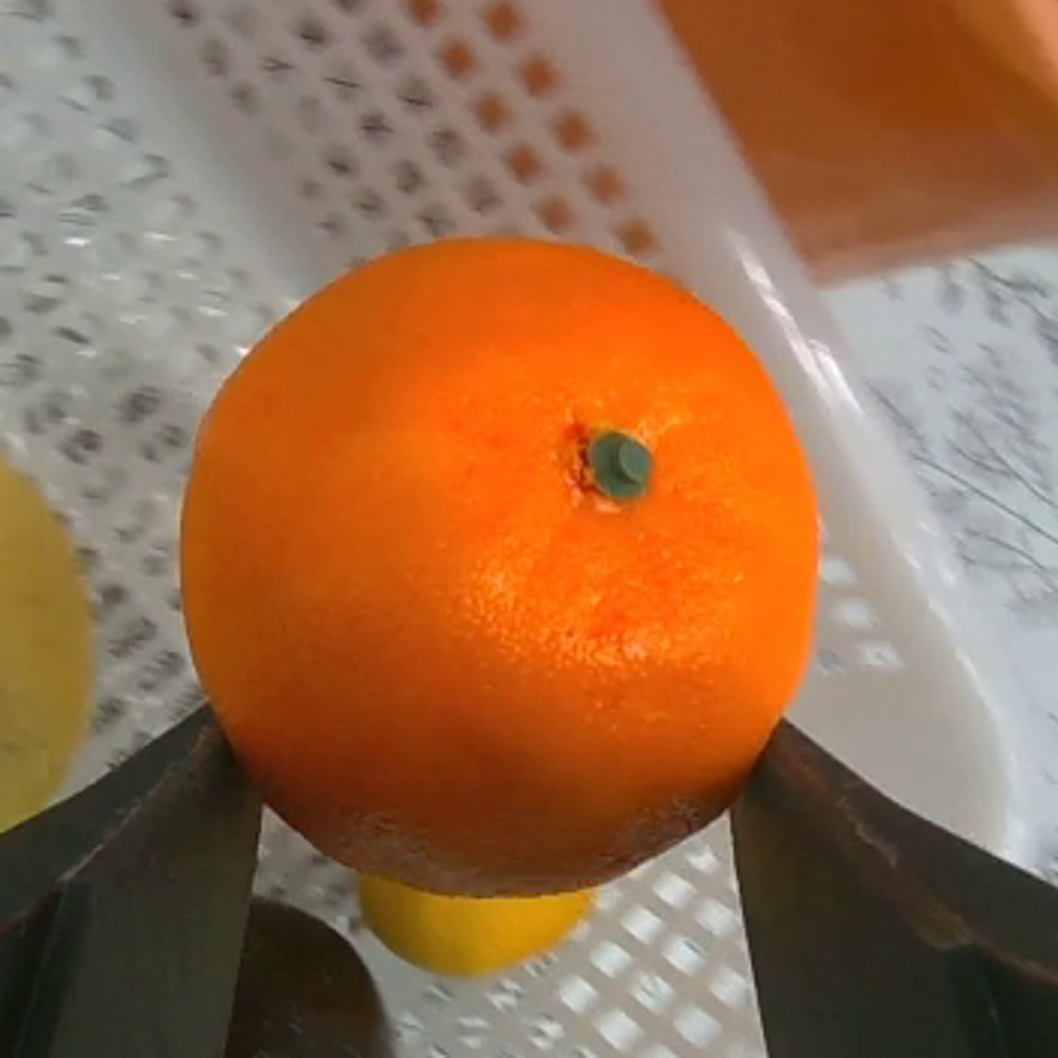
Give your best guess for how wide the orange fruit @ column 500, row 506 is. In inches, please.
2.6 inches

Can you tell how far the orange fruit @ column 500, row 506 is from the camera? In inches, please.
4.4 inches

